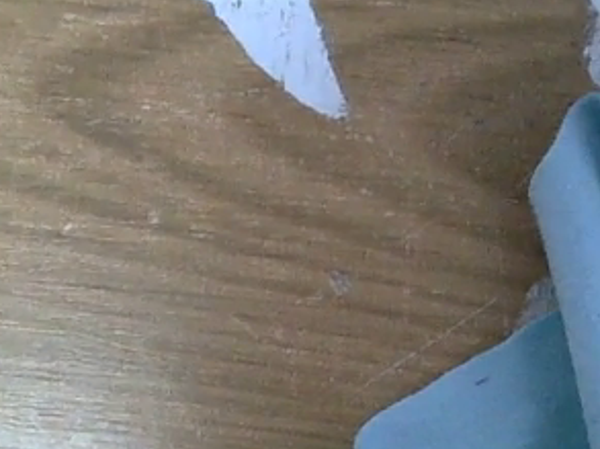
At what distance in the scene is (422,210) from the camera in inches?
3.48

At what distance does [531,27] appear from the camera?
8.5 cm

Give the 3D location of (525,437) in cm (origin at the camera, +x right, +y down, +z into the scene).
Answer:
(2.5, 2.4, 8.8)

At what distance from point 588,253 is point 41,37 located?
0.061 m

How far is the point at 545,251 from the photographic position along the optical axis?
88mm

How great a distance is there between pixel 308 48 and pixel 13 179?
3.5 centimetres

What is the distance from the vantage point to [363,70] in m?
0.087

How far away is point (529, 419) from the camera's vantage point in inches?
3.45

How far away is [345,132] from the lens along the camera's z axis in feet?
0.289

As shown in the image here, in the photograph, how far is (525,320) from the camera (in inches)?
3.50

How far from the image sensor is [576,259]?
78 millimetres

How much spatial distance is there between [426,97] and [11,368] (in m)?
0.056

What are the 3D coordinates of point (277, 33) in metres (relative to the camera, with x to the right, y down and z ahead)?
(-0.002, -0.020, 0.087)

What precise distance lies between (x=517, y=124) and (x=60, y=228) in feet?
0.170

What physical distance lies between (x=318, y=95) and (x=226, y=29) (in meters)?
0.012

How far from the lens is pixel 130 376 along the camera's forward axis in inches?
3.67

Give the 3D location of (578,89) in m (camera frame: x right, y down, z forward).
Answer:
(0.030, -0.015, 0.085)

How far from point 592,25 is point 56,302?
0.218ft
